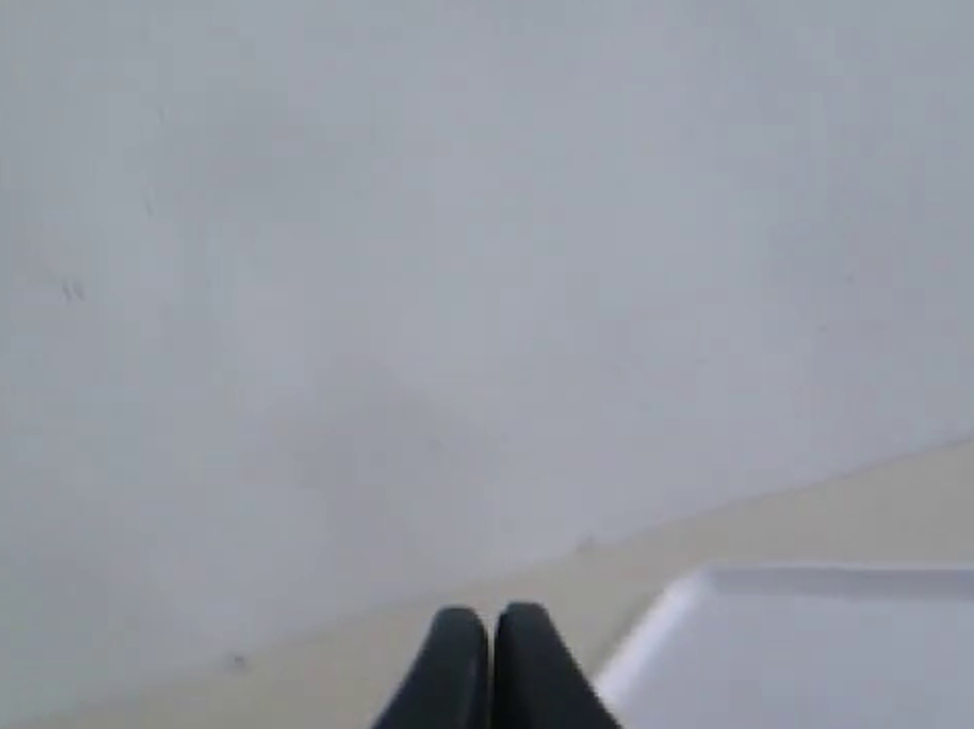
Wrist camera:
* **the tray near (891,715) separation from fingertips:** 40 centimetres
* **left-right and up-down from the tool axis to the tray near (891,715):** right 18 centimetres, down 22 centimetres
